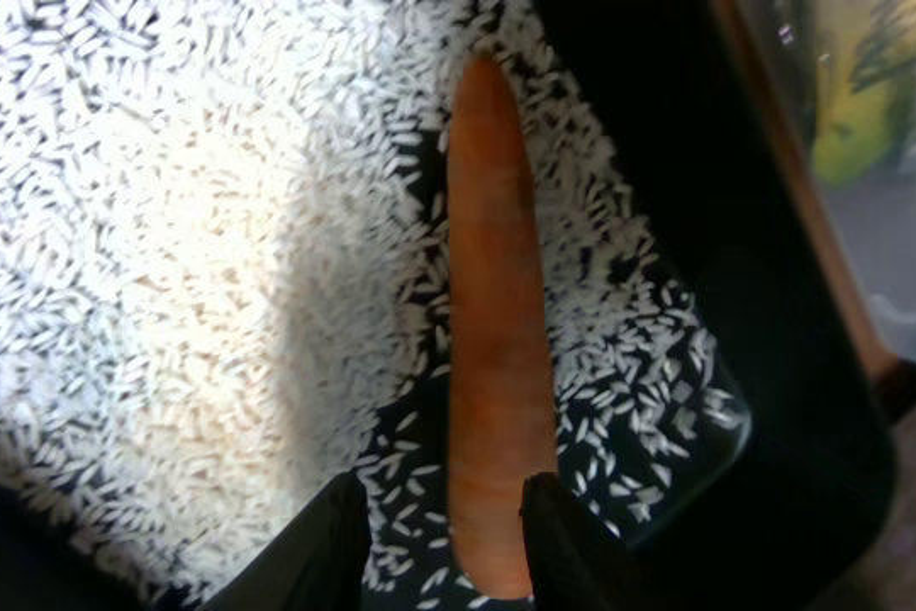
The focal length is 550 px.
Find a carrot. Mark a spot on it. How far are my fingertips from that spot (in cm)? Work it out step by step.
Where the fingertips would meet: at (434, 502), depth ≈ 9.5 cm
Carrot: at (501, 448), depth ≈ 12.7 cm
Forward = object depth - fingertip depth = 12.7 - 9.5 = 3.2 cm
Right of the fingertips ≈ 1.5 cm
Down from the fingertips ≈ -0.1 cm
Distance = sqrt(forward^2 + right^2 + down^2) = sqrt(3.2^2 + 1.5^2 + (-0.1)^2) = 3.5 cm
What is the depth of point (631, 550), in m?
0.176
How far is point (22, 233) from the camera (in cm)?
11.6
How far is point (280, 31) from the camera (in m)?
0.121
